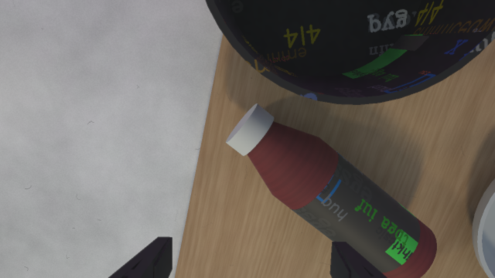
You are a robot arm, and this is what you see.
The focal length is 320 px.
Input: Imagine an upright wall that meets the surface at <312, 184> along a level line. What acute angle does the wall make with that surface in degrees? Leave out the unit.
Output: 84
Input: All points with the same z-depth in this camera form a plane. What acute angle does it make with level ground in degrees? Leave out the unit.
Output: 16
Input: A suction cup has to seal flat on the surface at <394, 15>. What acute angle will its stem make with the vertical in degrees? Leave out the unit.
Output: 0
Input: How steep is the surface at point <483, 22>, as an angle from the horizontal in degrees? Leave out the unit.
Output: 88
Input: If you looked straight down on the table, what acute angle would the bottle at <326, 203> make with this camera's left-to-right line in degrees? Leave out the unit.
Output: 39
